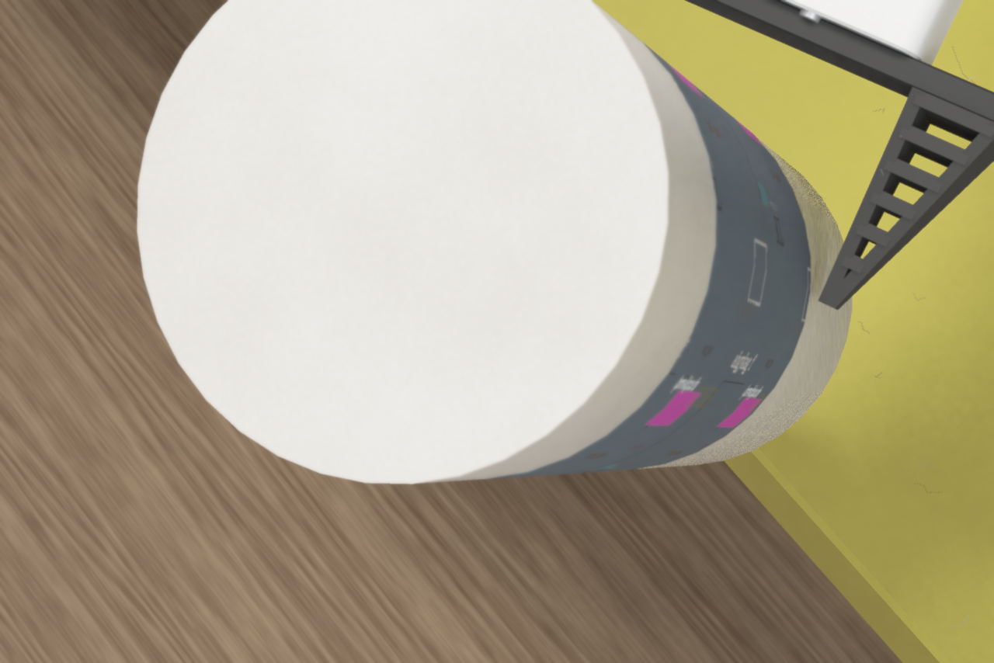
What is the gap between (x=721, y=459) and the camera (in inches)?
21.33

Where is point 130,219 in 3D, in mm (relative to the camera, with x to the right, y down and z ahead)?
(-282, -86, 1644)

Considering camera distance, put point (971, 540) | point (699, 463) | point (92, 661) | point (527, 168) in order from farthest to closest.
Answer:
1. point (92, 661)
2. point (971, 540)
3. point (699, 463)
4. point (527, 168)

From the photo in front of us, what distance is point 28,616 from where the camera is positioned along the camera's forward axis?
59.29 inches

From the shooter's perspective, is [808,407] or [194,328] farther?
[808,407]

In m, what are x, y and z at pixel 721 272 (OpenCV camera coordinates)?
(0.039, -0.010, 0.369)

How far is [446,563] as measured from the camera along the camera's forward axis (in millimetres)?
1528

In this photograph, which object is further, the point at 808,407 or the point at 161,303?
the point at 808,407

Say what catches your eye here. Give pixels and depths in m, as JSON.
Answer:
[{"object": "bottle", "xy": [477, 244], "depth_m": 0.331}]

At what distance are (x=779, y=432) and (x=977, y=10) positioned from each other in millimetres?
290

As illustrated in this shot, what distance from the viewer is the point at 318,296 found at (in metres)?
0.34

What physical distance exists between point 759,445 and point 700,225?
20.5 cm

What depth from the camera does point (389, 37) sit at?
33.7cm

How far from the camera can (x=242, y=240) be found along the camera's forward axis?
342 millimetres

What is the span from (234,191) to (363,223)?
0.89 inches

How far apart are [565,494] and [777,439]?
0.86m

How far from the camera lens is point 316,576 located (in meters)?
1.52

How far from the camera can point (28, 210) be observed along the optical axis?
164.7 centimetres
